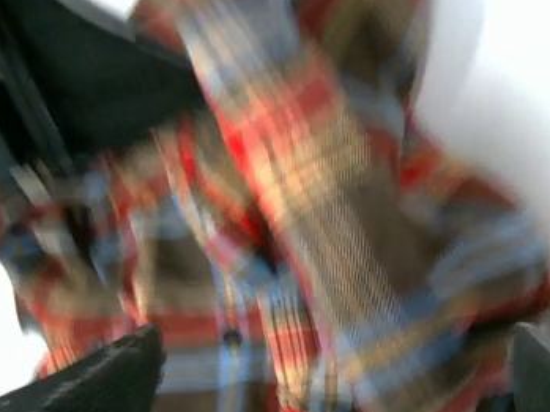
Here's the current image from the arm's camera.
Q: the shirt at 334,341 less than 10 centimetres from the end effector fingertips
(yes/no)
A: Yes.
